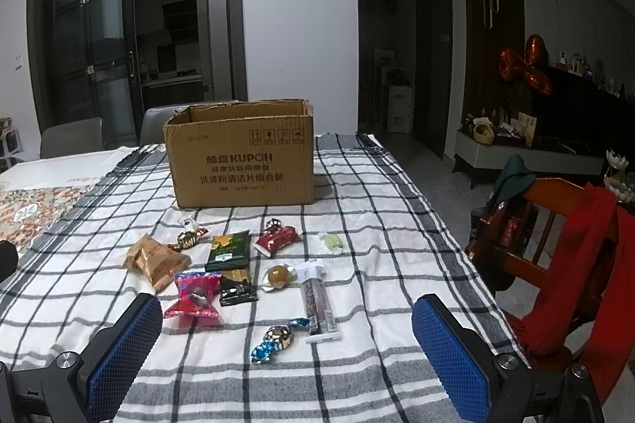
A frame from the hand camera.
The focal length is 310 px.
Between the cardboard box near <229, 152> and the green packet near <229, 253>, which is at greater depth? cardboard box
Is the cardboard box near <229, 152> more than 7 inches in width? Yes.
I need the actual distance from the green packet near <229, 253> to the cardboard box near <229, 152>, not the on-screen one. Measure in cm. 17.2
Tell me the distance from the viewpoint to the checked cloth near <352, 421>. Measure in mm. 192
